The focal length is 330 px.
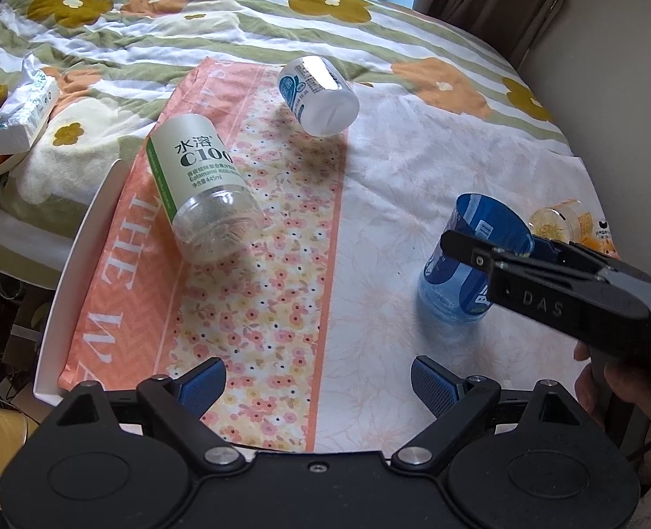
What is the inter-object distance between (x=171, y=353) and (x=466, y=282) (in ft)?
0.700

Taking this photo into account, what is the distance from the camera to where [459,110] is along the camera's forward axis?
71.0 cm

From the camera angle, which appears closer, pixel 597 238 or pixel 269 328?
pixel 269 328

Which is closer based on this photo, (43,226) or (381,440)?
(381,440)

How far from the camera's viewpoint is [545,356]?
0.274 meters

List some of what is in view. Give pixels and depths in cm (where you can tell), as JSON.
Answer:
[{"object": "pink floral cloth", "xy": [263, 289], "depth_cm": 24.2}, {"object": "flowered quilt", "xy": [237, 30], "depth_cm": 68.1}, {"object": "tissue pack", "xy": [22, 110]}, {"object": "white cup", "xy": [319, 97], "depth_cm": 27.1}]

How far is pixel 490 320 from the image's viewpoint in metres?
0.274

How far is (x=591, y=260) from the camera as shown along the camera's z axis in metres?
0.169

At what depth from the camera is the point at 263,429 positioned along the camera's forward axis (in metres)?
0.196

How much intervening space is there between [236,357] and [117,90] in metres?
0.696

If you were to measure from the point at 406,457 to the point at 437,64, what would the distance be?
1.007 meters

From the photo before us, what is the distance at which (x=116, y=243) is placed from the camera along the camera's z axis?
0.717 feet

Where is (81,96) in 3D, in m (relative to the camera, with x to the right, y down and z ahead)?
(-0.540, -0.392, 0.509)

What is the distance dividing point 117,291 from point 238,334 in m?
0.098

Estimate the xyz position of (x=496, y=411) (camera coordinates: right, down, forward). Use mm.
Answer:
(55, 45, 85)

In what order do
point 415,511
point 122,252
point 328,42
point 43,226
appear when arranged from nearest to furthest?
point 415,511, point 122,252, point 43,226, point 328,42

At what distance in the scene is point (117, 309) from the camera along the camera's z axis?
20.2 centimetres

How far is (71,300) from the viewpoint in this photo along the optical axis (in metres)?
0.180
